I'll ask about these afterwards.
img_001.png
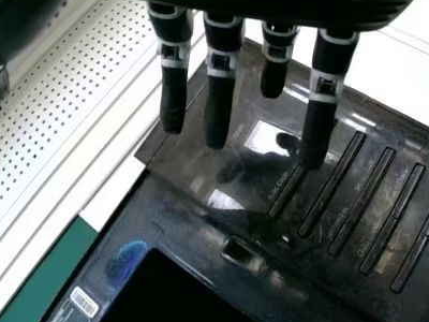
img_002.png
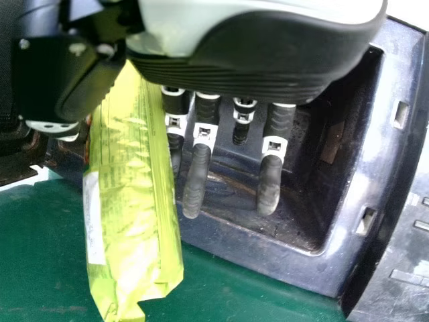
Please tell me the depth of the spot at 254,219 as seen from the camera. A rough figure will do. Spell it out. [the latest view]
two hundred forty-three millimetres
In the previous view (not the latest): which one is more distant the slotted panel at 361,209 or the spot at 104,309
the spot at 104,309
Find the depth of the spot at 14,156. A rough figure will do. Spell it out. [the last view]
one hundred ninety-five millimetres
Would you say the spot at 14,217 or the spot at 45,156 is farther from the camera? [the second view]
the spot at 45,156
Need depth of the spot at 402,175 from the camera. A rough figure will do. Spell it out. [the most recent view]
one hundred sixty millimetres
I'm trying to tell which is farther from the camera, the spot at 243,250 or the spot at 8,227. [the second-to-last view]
the spot at 8,227
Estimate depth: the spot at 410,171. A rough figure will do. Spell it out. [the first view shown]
one hundred eighty-five millimetres
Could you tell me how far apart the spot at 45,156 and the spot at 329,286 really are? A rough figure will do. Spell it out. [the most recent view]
three hundred thirty-two millimetres
